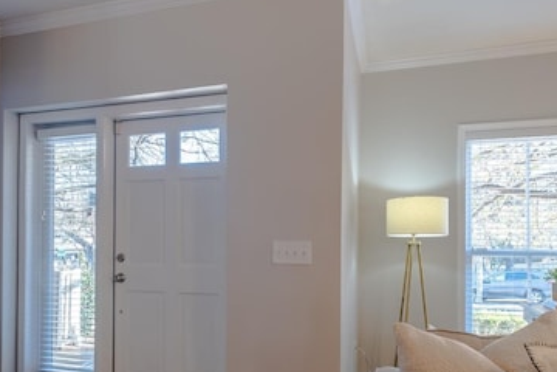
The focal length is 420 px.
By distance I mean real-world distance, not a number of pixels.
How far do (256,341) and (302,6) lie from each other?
6.23 ft

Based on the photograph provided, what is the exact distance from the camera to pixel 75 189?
295cm

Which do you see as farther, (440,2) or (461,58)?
(461,58)

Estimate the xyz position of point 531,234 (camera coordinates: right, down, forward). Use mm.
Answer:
(1917, 402, 3387)

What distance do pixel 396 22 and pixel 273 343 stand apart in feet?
7.61

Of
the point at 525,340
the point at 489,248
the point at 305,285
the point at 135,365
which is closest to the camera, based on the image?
the point at 525,340

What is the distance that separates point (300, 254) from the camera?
2.32 metres

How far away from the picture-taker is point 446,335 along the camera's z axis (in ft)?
4.75

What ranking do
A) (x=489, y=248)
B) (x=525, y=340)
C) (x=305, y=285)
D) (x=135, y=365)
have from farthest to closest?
(x=489, y=248) → (x=135, y=365) → (x=305, y=285) → (x=525, y=340)

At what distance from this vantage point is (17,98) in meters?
2.92

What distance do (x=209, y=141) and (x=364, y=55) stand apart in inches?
61.0

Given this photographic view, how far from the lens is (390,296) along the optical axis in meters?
3.45

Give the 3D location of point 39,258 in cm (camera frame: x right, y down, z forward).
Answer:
(-179, 54, 294)

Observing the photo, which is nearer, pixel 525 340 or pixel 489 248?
pixel 525 340

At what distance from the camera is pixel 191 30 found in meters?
2.67

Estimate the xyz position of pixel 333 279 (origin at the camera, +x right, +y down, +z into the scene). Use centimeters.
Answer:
(29, 52, 228)

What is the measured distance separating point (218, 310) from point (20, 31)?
239 centimetres

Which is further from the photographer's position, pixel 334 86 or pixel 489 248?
pixel 489 248

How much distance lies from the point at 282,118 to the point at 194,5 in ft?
3.01

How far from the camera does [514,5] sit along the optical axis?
302 centimetres

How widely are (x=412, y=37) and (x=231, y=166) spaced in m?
1.80

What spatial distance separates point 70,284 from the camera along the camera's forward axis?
2.86m

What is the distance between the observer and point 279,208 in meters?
2.39
